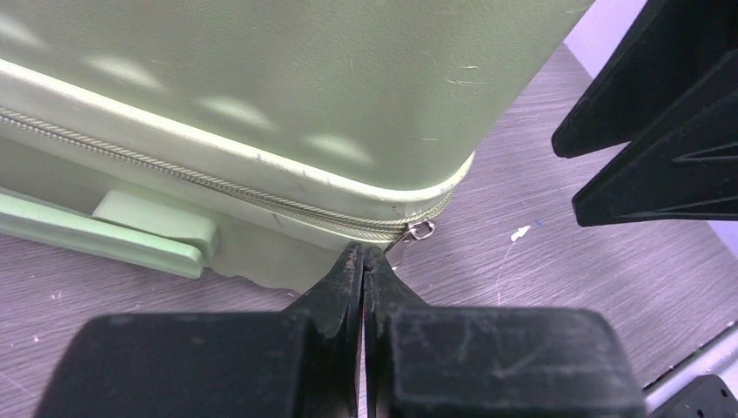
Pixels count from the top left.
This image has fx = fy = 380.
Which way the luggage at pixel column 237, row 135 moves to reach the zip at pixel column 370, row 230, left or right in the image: right.
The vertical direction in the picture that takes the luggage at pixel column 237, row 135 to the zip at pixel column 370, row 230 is down.
